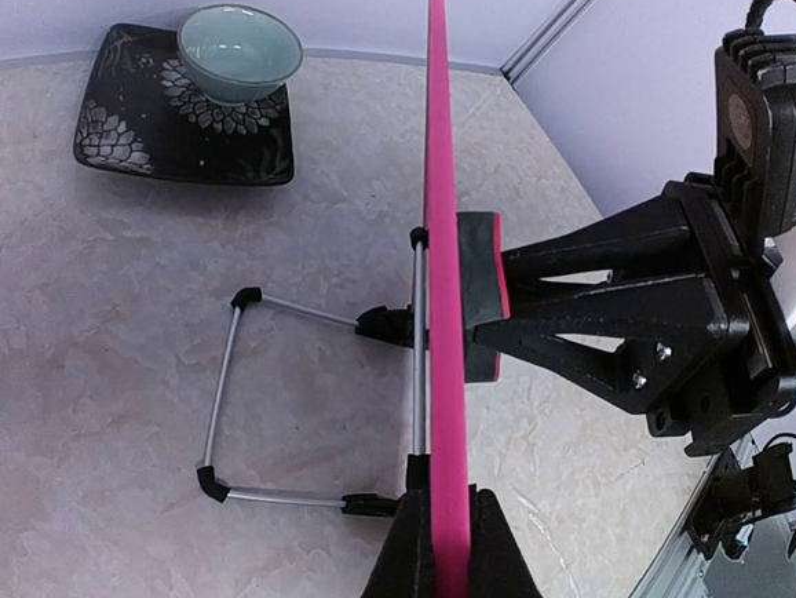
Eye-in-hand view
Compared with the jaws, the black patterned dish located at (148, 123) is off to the left.
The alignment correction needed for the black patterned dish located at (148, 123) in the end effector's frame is 25 centimeters to the left and 4 centimeters up.
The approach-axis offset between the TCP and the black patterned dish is 31 centimeters.
